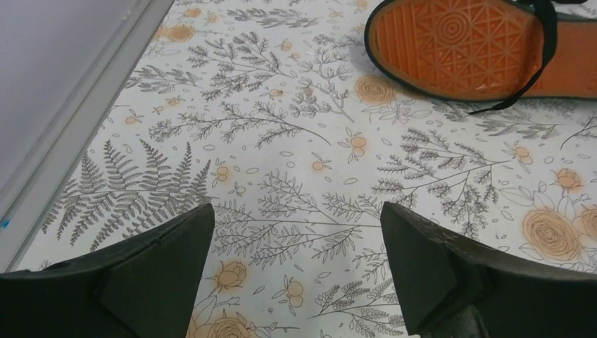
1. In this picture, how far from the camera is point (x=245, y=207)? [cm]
It's 23.3 centimeters away.
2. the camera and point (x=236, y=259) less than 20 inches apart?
Yes.
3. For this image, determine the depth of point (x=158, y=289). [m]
0.094 meters or so.
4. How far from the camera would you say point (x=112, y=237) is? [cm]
It's roughly 22.2 centimeters from the lens.
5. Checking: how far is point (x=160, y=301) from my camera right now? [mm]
Somewhere near 95 millimeters.
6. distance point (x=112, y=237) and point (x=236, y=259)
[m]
My estimate is 0.094 meters.
